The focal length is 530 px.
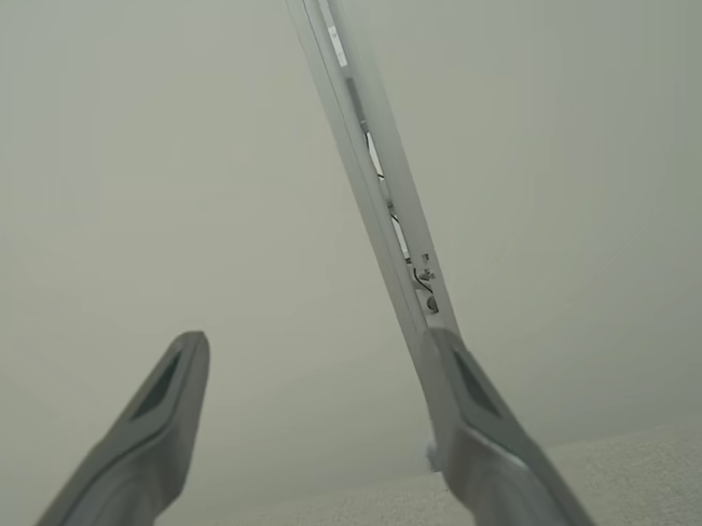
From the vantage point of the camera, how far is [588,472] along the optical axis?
1.348 ft

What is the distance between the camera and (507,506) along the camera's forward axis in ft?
0.24

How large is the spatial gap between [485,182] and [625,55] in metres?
0.19

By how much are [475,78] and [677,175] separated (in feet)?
0.80

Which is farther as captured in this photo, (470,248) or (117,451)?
(470,248)

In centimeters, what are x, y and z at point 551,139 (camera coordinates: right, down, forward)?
(22.2, -13.7, 60.4)

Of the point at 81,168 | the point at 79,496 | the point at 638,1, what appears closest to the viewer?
the point at 79,496

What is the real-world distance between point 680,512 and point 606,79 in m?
0.43

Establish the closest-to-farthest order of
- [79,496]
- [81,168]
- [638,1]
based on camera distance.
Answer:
[79,496] < [638,1] < [81,168]

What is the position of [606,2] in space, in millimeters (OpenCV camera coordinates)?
(264, -270, 559)

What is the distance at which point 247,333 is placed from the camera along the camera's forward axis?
70.1 centimetres

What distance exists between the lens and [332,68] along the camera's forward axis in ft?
1.97

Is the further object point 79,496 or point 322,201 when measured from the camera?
point 322,201

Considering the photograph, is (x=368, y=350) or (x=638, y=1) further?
(x=368, y=350)

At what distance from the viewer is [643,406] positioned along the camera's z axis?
68.1 centimetres

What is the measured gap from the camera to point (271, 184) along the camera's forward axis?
645mm

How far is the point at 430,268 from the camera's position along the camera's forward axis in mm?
665

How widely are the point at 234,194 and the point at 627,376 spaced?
0.53 metres

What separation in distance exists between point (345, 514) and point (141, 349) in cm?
40.5

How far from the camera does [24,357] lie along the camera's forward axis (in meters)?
0.73

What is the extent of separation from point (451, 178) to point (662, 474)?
36.2 centimetres

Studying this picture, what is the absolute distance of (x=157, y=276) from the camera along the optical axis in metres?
0.69

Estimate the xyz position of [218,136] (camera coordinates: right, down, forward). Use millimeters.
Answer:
(-162, -154, 631)
